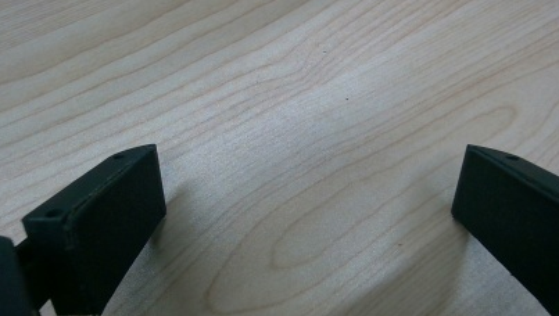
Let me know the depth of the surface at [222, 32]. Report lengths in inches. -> 2.6 inches
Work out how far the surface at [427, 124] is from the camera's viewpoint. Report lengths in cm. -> 5.8 centimeters
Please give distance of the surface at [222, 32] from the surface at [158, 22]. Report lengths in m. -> 0.015 meters
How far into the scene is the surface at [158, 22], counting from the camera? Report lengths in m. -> 0.068 meters
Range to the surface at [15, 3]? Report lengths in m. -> 0.069 meters
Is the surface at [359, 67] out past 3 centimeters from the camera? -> yes
